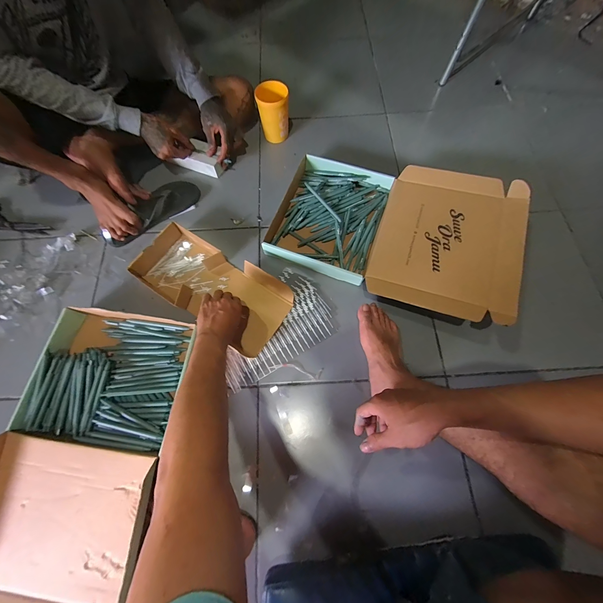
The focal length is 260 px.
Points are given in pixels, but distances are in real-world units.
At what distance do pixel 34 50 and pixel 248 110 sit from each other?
1.473 ft

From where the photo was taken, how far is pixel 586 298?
61.2cm

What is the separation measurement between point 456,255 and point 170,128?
754 millimetres

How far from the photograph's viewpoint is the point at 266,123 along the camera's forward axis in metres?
0.737

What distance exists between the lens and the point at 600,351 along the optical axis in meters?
0.615

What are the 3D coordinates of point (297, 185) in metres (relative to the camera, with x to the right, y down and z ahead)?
(-0.010, -0.324, 0.726)

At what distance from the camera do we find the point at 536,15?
0.936 metres

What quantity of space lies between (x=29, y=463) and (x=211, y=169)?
751mm

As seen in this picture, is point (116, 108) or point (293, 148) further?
point (293, 148)

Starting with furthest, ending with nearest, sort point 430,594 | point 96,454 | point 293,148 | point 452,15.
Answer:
point 452,15 → point 293,148 → point 96,454 → point 430,594

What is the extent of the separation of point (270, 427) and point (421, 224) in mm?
567

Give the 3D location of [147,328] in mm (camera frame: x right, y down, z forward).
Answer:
(-345, 61, 585)

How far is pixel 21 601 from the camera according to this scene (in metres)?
0.441

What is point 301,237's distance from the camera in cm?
66.8

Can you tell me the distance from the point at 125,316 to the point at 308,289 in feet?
1.374

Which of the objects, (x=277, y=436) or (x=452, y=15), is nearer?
(x=277, y=436)

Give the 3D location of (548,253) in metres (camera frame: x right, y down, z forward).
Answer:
(0.638, -0.125, 0.675)

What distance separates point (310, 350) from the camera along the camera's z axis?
0.585m

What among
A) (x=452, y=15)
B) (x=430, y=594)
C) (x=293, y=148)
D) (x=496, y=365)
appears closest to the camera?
(x=430, y=594)

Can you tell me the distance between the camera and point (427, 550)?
1.420ft

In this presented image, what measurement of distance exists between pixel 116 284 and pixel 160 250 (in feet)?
0.431

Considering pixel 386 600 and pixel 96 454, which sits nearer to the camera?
pixel 386 600

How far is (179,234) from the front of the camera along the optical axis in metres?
0.672
